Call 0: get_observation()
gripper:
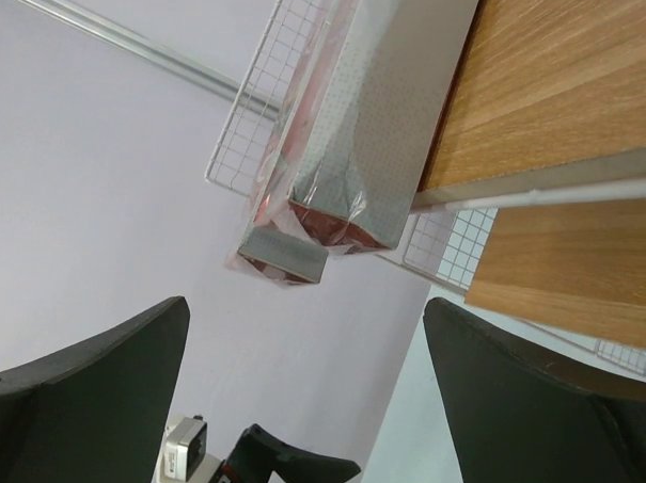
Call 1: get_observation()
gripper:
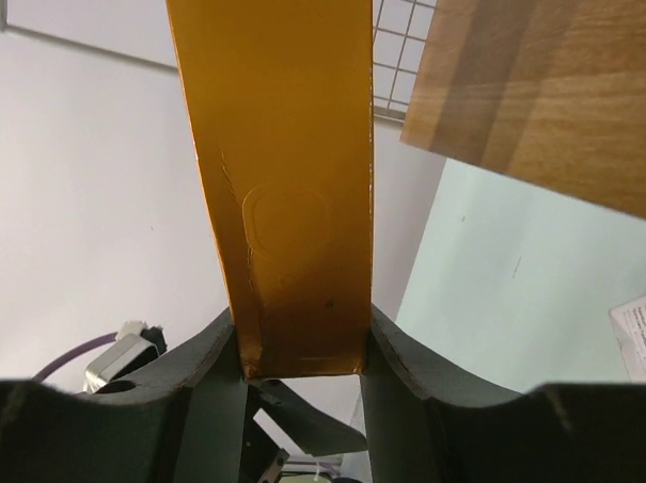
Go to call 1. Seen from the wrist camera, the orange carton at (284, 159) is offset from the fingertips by 0.004 m left.
